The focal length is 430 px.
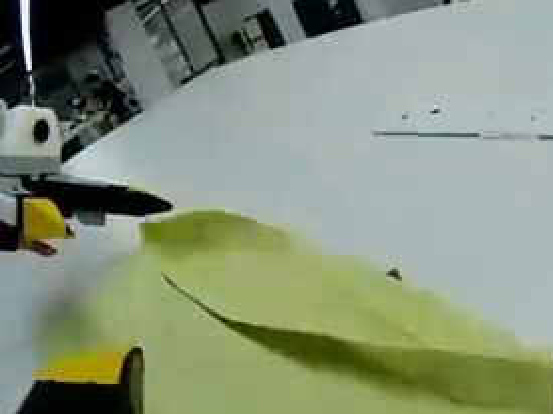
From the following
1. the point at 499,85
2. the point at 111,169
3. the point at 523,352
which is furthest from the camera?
the point at 111,169

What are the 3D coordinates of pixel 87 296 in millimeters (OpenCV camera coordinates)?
(-189, 91, 388)

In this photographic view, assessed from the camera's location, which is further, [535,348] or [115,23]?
[115,23]

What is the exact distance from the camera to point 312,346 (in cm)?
20.1

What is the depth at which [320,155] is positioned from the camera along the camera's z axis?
0.42 m

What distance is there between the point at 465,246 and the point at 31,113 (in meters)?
0.37

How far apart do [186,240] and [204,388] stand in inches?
6.45

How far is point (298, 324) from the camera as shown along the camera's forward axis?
216 millimetres

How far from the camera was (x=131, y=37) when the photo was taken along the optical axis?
5.53 meters

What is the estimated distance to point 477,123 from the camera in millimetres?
322

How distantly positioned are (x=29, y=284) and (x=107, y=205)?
0.25 m

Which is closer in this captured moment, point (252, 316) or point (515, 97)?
point (252, 316)

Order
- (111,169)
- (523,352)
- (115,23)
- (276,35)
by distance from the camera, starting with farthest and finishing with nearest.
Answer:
(115,23) > (276,35) > (111,169) > (523,352)

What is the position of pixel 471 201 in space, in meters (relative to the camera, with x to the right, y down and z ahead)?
(0.121, -0.001, 0.246)

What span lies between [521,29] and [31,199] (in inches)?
24.43

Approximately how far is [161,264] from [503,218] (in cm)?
26.1

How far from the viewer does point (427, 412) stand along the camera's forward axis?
0.14 metres

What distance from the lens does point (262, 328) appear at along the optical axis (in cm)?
22.7

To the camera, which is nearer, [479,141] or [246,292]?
[246,292]

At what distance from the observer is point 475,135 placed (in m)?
0.31

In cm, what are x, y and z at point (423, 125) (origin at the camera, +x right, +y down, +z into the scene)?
(13.3, -7.3, 36.6)

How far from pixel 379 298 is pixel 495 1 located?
0.80m

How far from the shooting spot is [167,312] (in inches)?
11.28
